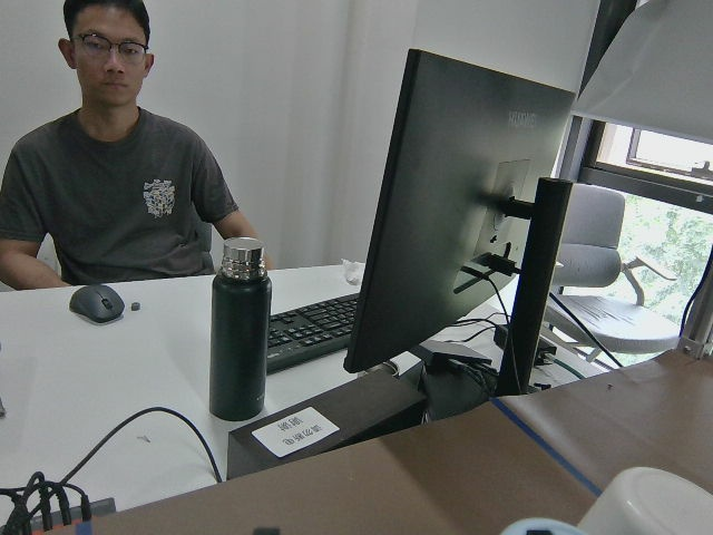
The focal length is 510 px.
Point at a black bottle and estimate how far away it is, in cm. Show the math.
Pixel: (241, 330)
Endpoints: (235, 421), (244, 235)
Size in pixels = √((244 - 235)² + (421 - 235)²) = 186 px
True size ≈ 23.4 cm
Depth = focal length × true size / size in pixels = 510 × 23.4 / 186 = 64.2 cm
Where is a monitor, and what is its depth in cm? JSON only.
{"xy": [467, 211], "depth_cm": 59.1}
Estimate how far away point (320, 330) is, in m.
0.866
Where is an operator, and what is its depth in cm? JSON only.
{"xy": [110, 191], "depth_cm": 124.6}
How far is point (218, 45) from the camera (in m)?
2.091
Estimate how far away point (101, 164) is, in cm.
123.2
